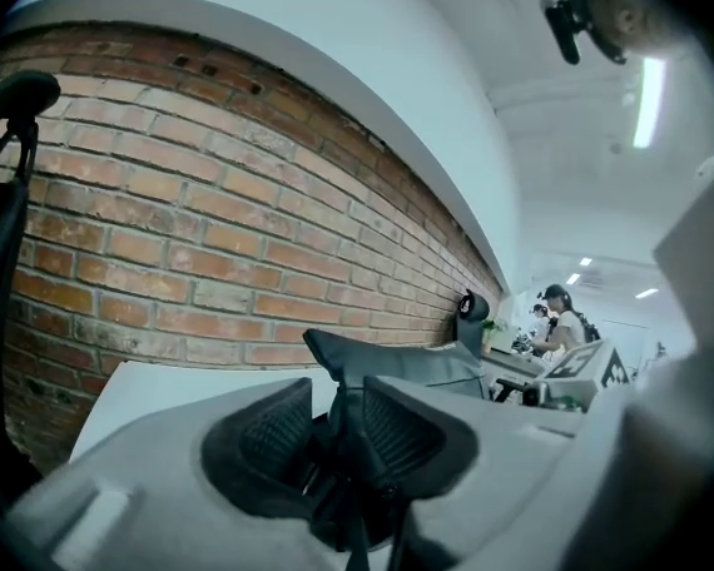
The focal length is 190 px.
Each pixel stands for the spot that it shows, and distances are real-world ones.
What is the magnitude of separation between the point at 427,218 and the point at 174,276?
829mm

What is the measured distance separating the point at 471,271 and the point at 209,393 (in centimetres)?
145.9

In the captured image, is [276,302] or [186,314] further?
[276,302]

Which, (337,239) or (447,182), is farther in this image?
(447,182)

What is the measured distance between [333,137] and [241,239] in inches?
13.96

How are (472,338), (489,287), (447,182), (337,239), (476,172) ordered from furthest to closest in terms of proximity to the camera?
(489,287)
(472,338)
(476,172)
(447,182)
(337,239)

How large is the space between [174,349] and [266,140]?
1.536 feet

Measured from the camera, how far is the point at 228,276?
0.319 meters

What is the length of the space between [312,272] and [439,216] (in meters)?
0.661

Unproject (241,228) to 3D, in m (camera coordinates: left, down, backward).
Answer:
(0.225, -0.114, -0.323)

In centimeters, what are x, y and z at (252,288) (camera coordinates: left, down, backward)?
(21.5, 0.6, -35.4)

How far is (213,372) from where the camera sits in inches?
12.23

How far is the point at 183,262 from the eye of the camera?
0.856 ft

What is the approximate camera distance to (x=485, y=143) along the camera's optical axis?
787mm

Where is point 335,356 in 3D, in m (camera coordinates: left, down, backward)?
(0.017, 0.057, -0.145)

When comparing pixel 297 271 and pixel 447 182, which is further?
pixel 447 182

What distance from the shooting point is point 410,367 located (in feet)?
0.614

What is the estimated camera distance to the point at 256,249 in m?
0.349

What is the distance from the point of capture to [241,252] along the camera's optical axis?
330 millimetres

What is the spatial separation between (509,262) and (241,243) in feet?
6.915

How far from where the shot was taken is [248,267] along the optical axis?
0.344 metres

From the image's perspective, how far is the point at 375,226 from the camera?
0.556 m

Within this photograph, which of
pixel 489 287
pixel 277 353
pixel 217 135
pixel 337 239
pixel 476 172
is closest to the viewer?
pixel 217 135
